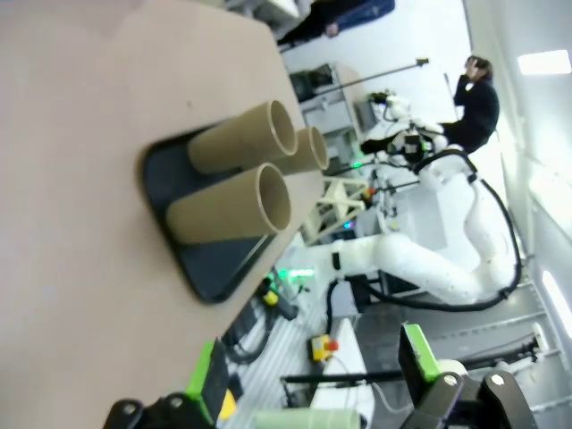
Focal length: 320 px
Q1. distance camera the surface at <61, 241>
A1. 0.9 ft from the camera.

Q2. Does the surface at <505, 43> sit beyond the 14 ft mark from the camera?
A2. no

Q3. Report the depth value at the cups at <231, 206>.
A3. I'd estimate 1.2 ft.

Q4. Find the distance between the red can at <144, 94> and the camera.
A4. I can't find the red can in this picture.

